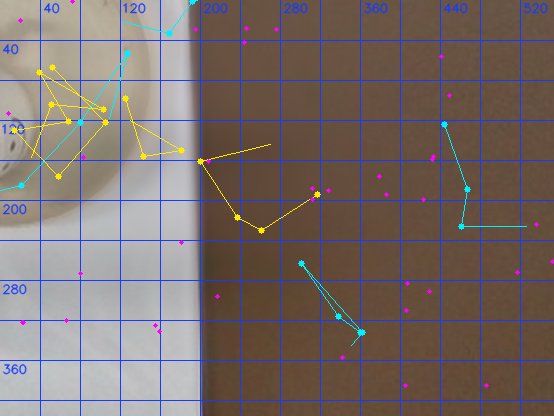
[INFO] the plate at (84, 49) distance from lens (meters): 0.578
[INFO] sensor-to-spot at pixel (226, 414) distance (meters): 0.654
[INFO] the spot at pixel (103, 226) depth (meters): 0.614
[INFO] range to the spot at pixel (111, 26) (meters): 0.573
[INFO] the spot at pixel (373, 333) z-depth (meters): 0.636
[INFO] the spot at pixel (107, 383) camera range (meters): 0.644
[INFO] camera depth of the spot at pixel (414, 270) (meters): 0.623
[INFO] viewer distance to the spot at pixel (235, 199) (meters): 0.612
